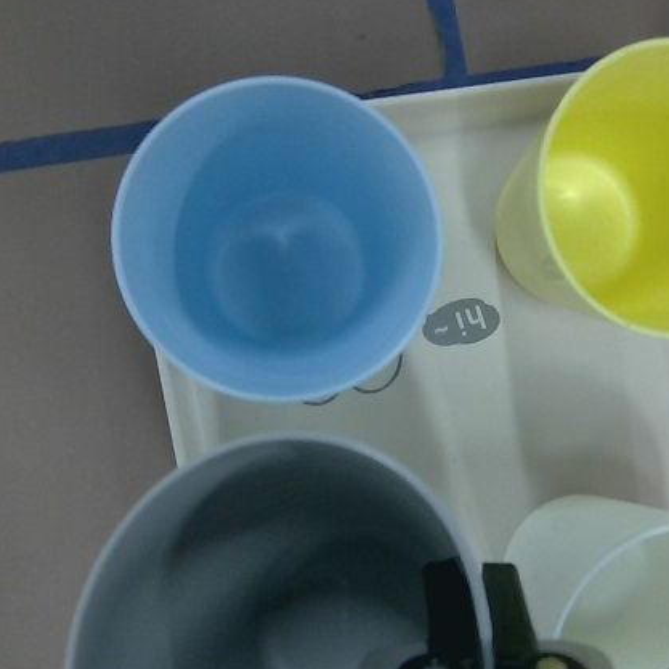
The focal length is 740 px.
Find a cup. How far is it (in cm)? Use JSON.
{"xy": [278, 220], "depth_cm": 24.9}
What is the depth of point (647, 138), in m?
0.228
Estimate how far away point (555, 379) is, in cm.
26.8
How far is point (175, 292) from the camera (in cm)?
20.1
